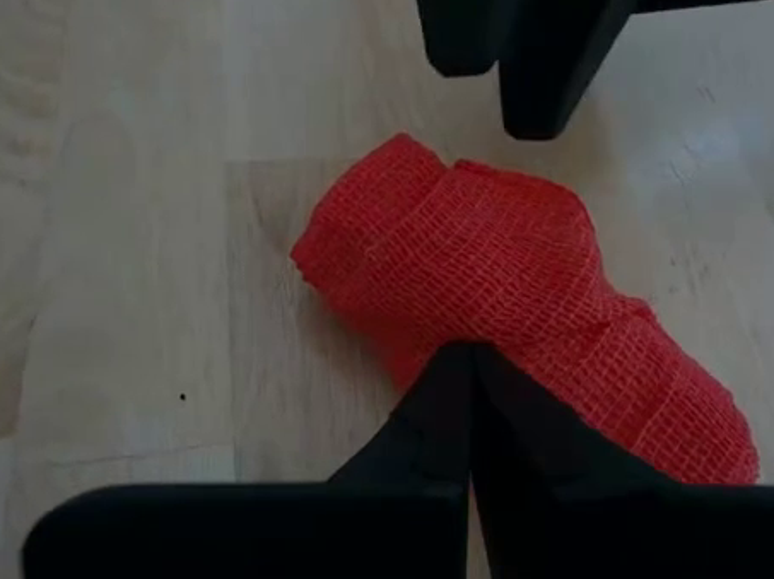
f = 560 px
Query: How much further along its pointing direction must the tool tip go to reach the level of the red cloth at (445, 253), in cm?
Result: About 1.2 centimeters along the axis.
